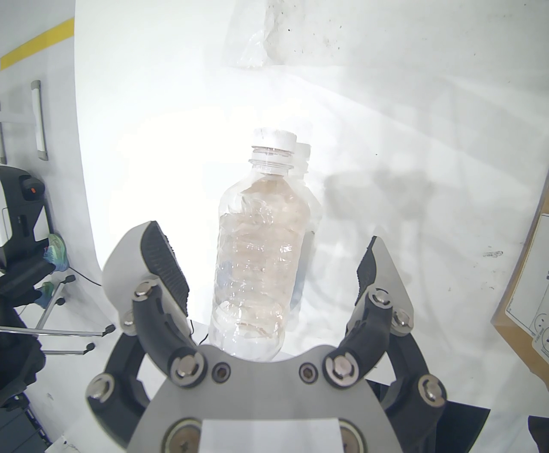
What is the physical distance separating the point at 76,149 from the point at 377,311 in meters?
1.56

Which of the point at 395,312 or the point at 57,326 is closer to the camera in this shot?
the point at 395,312

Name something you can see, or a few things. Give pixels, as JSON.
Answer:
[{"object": "clear bottle", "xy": [257, 205]}]

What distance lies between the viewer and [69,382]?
185.7 centimetres

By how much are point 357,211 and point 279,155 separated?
0.261ft

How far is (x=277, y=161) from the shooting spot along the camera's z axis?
0.13 metres

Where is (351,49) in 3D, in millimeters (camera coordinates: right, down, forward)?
(59, -125, 136)

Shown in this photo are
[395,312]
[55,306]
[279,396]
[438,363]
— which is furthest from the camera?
[55,306]

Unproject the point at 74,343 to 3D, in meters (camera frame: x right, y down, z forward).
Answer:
(-1.627, 0.969, 1.605)

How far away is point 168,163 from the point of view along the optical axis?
207mm

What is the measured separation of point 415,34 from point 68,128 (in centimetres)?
158.3

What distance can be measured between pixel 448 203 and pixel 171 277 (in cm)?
18.9

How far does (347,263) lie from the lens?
17.6cm

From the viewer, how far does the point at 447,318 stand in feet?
0.53

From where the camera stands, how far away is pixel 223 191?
19.6 centimetres

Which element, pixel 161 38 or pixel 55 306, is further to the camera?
pixel 55 306

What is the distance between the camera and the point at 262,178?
0.14m

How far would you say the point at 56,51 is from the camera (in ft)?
3.20
